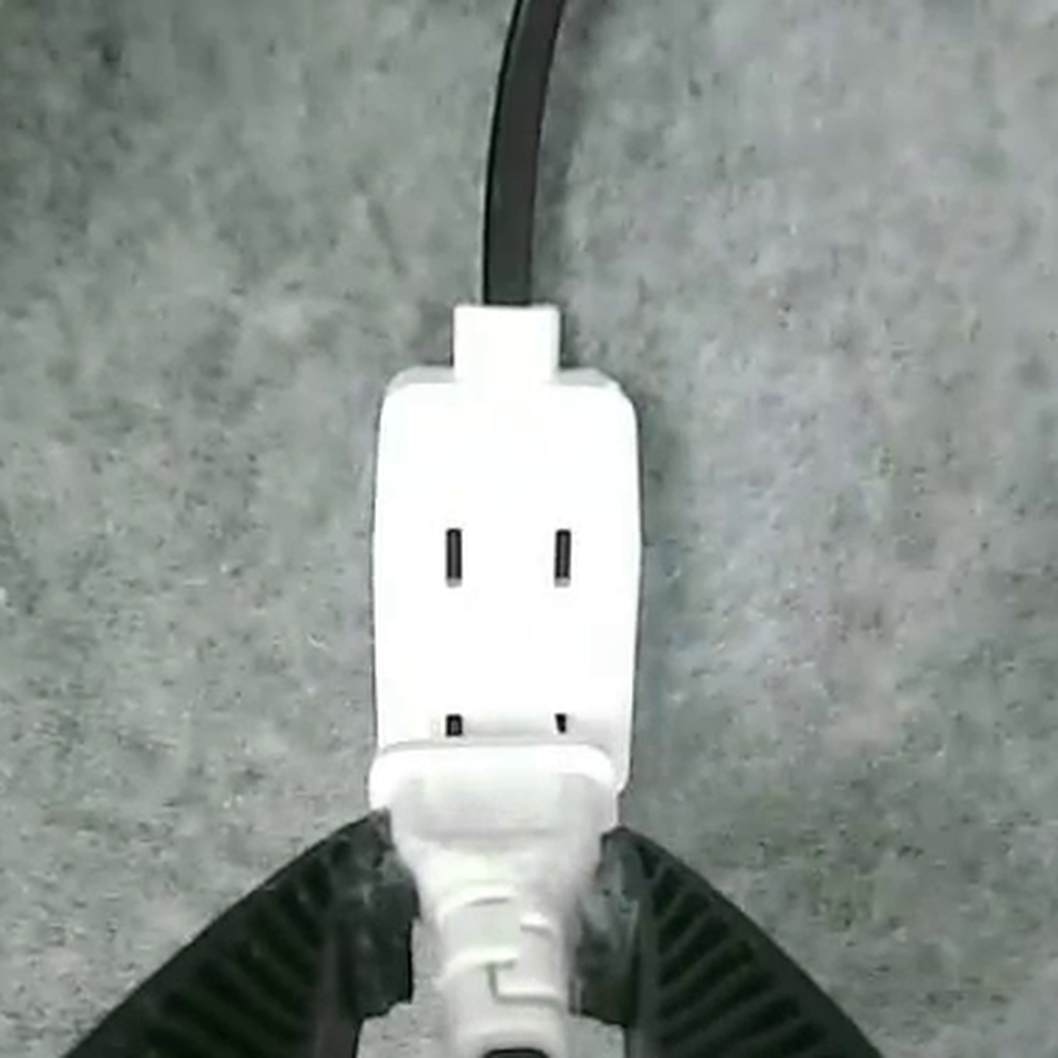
Operator: The length of the white plug at <508, 491> is what?
Robot: Around 7.7 cm.
Operator: Determine whether the white plug at <508, 491> is wider than 5 cm. True or false?
Robot: False.
